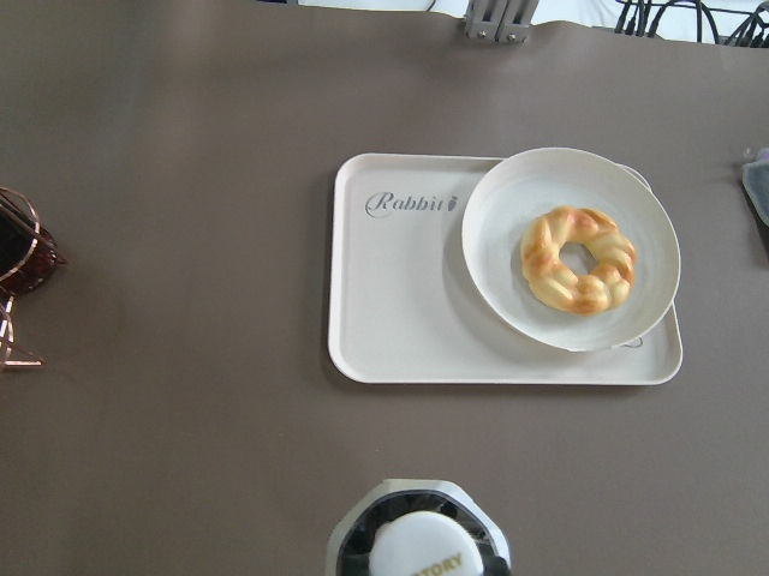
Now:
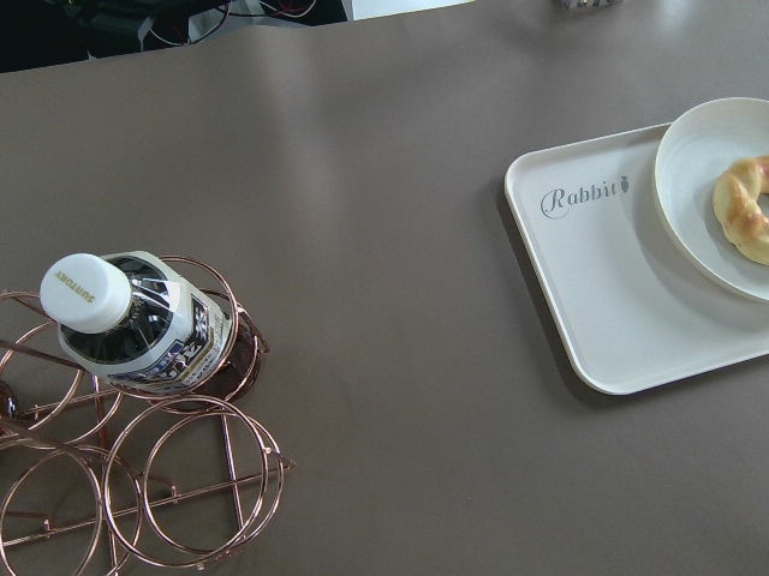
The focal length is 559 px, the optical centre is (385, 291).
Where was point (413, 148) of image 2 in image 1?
[274, 124]
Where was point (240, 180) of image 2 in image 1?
[111, 113]
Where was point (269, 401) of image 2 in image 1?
[55, 303]
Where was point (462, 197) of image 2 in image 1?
[299, 177]
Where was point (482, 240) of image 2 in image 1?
[300, 218]
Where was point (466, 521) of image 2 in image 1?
[180, 452]
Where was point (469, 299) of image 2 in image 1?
[266, 265]
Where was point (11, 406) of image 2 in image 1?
out of view
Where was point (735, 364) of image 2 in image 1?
[487, 388]
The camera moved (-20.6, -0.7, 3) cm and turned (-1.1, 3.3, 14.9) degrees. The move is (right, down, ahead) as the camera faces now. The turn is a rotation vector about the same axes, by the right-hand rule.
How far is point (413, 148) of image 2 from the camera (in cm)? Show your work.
Match in image 1: (274, 124)
Lens distortion: small
Without the rotation = (274, 124) rotated by (1.1, -3.3, -14.9) degrees = (198, 149)
Disparity in x = 198 - 413 = -215 px
Pixels from centre = 198 - 385 = -187 px
Depth = (focal length * move right - pixels from centre * move ahead) / disparity = (559 * (-20.6) - (-187) * 3) / (-215) = (-11515.4 - (-561)) / (-215) = -10954.4 / (-215) = 51.0 cm
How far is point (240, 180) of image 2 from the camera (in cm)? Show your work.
Match in image 1: (111, 113)
Lens distortion: small
Without the rotation = (111, 113) rotated by (1.1, -3.3, -14.9) degrees = (29, 179)
Disparity in x = 29 - 240 = -211 px
Pixels from centre = 29 - 385 = -356 px
Depth = (focal length * move right - pixels from centre * move ahead) / disparity = (559 * (-20.6) - (-356) * 3) / (-211) = (-11515.4 - (-1068)) / (-211) = -10447.4 / (-211) = 49.5 cm
